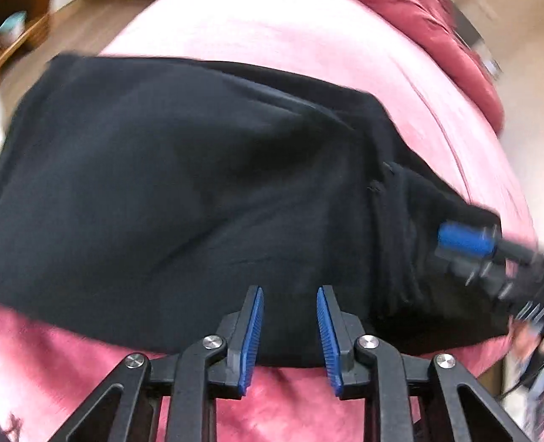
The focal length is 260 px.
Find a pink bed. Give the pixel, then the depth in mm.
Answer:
(286,33), 289 mm

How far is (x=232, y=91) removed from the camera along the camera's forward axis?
19.2 centimetres

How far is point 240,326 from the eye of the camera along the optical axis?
0.085 m

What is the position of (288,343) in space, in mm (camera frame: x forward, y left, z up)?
(150, -10, -77)

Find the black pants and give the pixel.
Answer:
[168,189]

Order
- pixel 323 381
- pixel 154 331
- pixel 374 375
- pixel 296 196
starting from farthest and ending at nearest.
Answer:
pixel 296 196 → pixel 323 381 → pixel 154 331 → pixel 374 375

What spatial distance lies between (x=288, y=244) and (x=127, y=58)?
0.206 m

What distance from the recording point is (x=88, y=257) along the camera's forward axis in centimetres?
11.6

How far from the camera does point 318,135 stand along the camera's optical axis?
21.4 centimetres

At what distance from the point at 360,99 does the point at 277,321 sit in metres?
0.244

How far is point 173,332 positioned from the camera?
0.421 feet

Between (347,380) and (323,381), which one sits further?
(323,381)

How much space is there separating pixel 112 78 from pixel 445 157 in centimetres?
47.1

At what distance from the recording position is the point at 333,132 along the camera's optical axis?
0.222 metres

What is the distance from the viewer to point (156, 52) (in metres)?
0.188

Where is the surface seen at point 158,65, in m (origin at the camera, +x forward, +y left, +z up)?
(0.175, 0.097, 0.129)

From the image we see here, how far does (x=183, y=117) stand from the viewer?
0.542 feet

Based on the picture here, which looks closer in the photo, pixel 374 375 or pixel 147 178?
pixel 374 375

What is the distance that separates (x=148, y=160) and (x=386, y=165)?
8.25 inches
